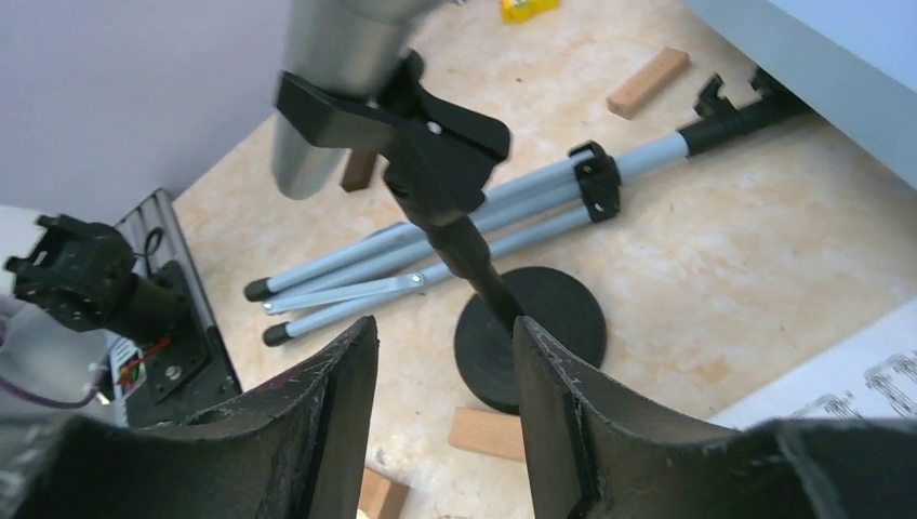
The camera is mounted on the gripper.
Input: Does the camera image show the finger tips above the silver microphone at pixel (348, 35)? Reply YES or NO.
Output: NO
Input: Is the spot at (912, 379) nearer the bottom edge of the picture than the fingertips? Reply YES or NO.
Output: YES
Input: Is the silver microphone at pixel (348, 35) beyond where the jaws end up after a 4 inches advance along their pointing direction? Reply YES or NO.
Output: NO
